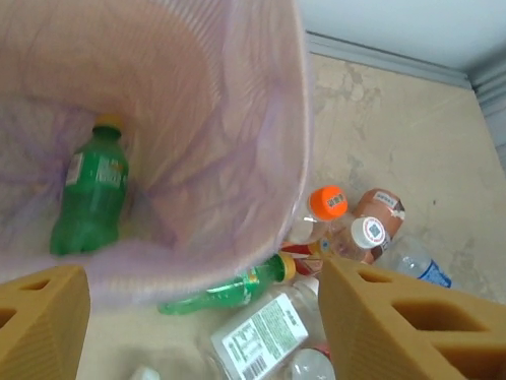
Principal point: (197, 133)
**How would the fingertips need to move, in centimeters along the camera axes x right, y down, z forward, to reach the yellow-capped green bottle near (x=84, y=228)? Give x, y, z.**
(-10.5, 5.3, 27.2)

